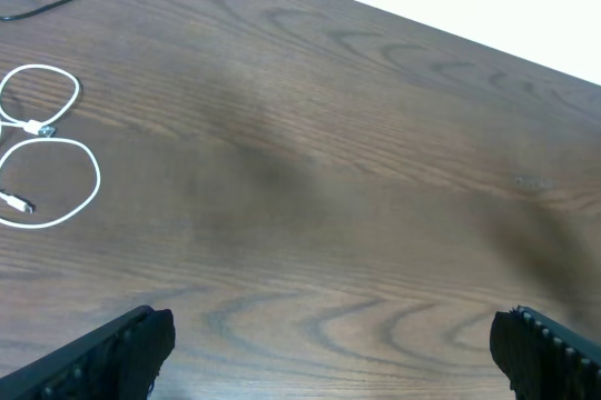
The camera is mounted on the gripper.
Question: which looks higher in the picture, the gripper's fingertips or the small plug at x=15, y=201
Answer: the small plug at x=15, y=201

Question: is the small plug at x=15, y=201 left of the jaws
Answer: yes

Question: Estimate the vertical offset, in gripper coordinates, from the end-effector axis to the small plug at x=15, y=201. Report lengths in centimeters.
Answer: down 9.0 centimeters

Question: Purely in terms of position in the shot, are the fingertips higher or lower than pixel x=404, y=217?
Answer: lower

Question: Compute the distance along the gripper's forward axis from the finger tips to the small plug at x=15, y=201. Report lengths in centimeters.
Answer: 25.7 centimeters

